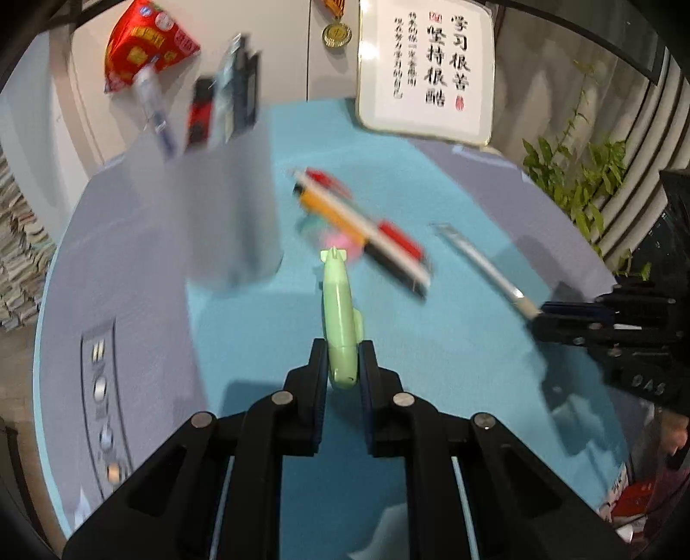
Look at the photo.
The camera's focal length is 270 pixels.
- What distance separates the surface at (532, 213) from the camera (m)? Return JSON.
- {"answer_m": 0.233}
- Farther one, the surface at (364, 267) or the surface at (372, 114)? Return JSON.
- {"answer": "surface at (372, 114)"}
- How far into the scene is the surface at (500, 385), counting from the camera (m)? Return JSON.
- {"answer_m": 0.129}
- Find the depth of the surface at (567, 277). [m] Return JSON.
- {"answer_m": 0.185}
